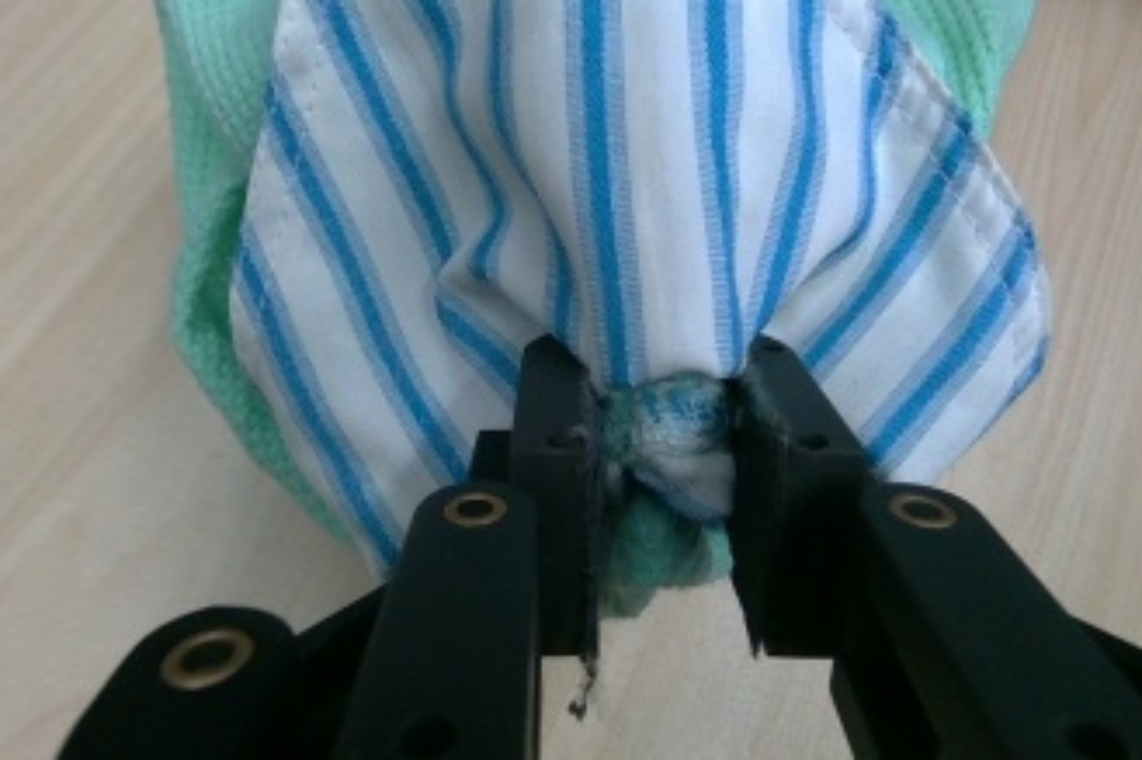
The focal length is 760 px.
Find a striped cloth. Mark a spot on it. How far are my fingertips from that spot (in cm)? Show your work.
Where the fingertips would meet: at (650, 394), depth: about 11.4 cm
Striped cloth: at (619, 144), depth: about 8.4 cm
Forward = object depth - fingertip depth = 8.4 - 11.4 = -3.0 cm
Right of the fingertips: about -0.6 cm
Down from the fingertips: about -3.0 cm
Straight-line distance = sqrt(forward^2 + right^2 + down^2) = sqrt((-3.0)^2 + (-0.6)^2 + (-3.0)^2) = 4.3 cm
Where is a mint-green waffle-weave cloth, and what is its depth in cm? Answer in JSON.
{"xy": [216, 5], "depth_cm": 10.0}
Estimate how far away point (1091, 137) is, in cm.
23.2
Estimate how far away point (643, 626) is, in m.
0.169
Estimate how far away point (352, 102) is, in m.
0.094
